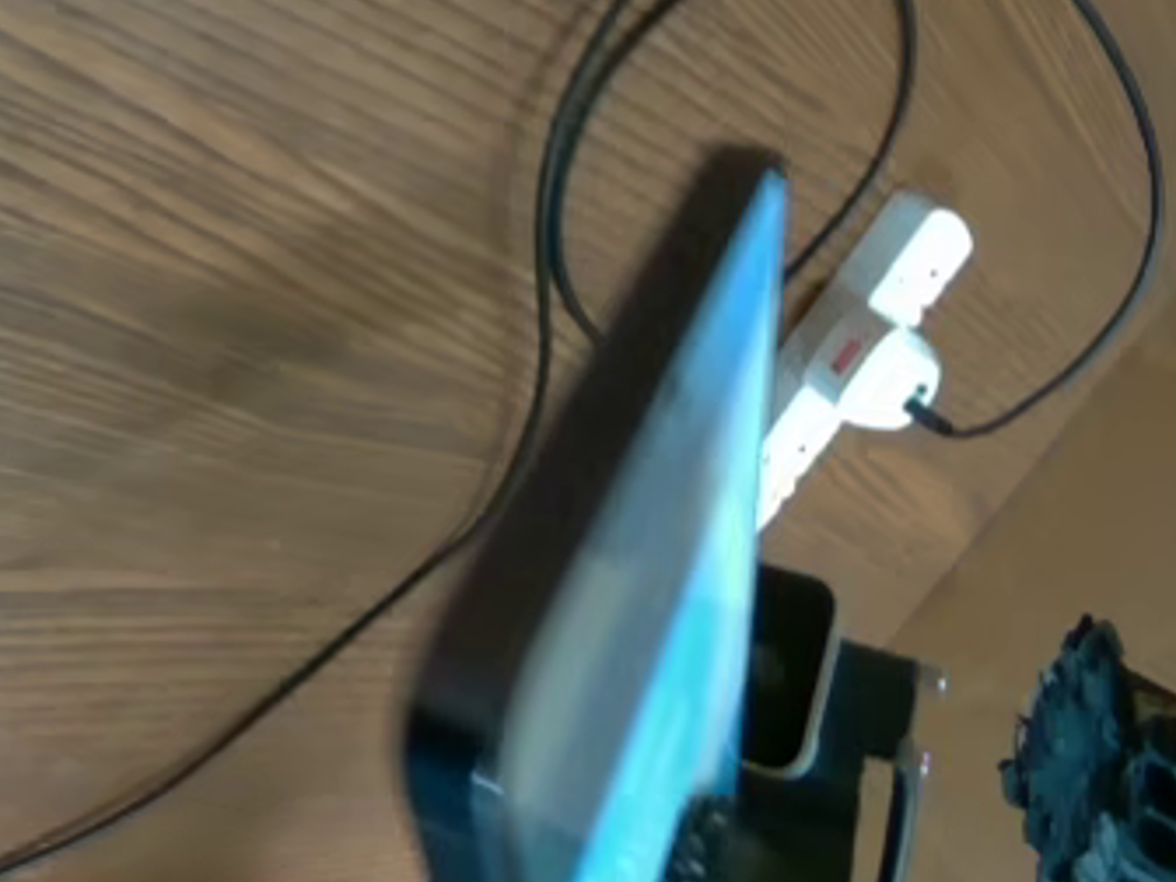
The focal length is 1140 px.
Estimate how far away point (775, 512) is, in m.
0.61
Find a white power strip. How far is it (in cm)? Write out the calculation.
Pixel: (859, 362)
Opposite edges: (800, 326), (907, 405)
Apparent span = √((907 − 800)² + (405 − 326)²) = 133 px
Real span ≈ 6.2 cm
Distance from the camera = focal length × real span / apparent span = 1140 × 6.2 / 133 = 53.1 cm
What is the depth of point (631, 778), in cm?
10.8
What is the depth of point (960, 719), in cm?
85.3
